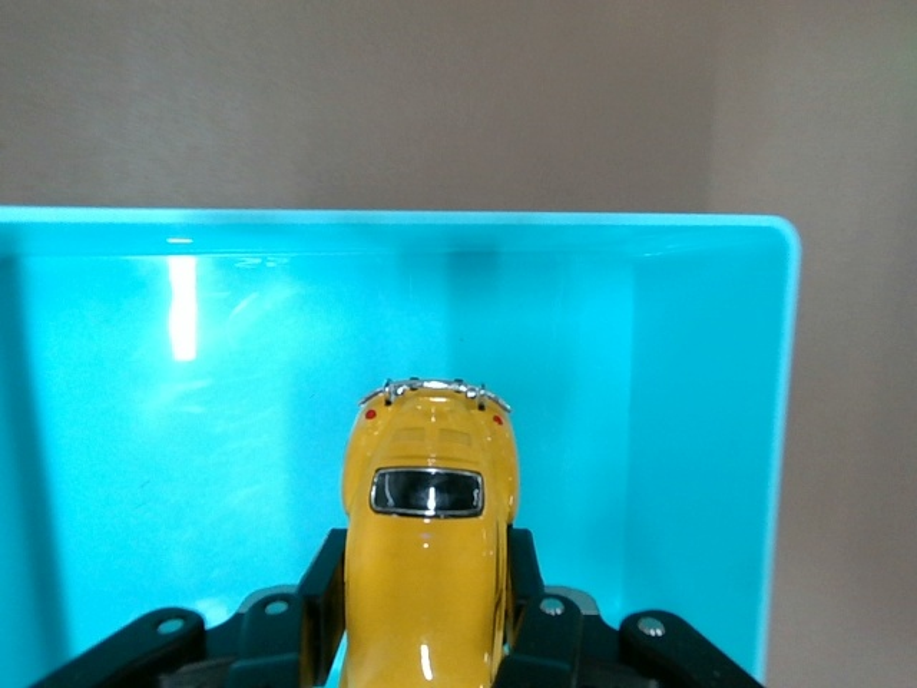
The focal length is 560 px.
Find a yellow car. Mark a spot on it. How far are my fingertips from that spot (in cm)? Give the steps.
Where the fingertips would meet: pixel (428, 560), depth ~ 16.4 cm
Yellow car: pixel (431, 466), depth ~ 13.2 cm
Forward = object depth - fingertip depth = 13.2 - 16.4 = -3.2 cm
Right of the fingertips ~ 0.3 cm
Down from the fingertips ~ -3.5 cm
Total distance = sqrt(forward**2 + right**2 + down**2) = sqrt((-3.2)**2 + 0.3**2 + (-3.5)**2) = 4.8 cm
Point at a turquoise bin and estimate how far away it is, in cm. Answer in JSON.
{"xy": [192, 354], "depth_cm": 22.7}
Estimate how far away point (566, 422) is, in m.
0.27
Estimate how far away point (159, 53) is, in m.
0.21
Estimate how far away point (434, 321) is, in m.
0.25
